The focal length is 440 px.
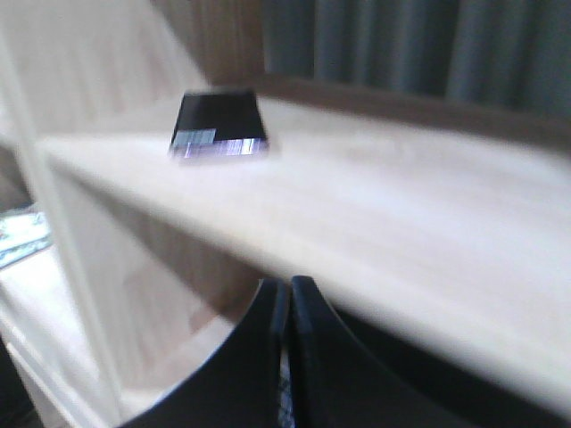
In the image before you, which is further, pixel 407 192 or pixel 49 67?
pixel 49 67

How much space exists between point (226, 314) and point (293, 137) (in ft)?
1.199

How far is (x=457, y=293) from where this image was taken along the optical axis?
0.645 ft

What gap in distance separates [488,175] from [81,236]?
0.371m

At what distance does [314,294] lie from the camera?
0.319 ft

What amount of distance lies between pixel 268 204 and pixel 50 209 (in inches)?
10.03

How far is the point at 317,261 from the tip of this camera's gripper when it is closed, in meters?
0.105

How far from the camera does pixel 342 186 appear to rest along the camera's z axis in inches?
11.72

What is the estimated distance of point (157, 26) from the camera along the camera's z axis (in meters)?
0.436

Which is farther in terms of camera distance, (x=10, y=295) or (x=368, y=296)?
(x=10, y=295)

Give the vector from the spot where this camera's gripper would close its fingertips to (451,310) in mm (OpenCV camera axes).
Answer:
(69, 17, 66)

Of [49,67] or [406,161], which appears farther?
[49,67]

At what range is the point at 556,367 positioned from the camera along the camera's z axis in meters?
0.164

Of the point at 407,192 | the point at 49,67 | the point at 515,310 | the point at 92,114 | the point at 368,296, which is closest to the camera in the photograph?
the point at 515,310

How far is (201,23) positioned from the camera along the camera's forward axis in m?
0.476

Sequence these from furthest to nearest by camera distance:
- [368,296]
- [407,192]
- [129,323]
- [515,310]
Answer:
[129,323], [407,192], [368,296], [515,310]

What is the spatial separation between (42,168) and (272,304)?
375mm

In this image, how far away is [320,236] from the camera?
243mm

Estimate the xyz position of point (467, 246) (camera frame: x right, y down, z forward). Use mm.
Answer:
(93, 24, 229)

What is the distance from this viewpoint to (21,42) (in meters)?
0.348

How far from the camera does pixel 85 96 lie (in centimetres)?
40.2

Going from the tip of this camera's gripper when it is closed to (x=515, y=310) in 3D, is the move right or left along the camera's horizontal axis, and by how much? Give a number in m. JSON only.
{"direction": "right", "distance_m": 0.095}

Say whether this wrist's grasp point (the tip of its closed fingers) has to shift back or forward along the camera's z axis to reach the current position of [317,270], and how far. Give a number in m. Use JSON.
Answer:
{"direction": "forward", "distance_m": 0.103}

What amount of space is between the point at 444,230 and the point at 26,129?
34.4cm

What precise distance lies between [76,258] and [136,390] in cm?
20.8

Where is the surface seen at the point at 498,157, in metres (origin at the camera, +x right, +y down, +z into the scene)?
(0.156, -0.031, 0.329)

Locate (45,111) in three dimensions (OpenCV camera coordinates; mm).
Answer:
(-206, -75, 379)
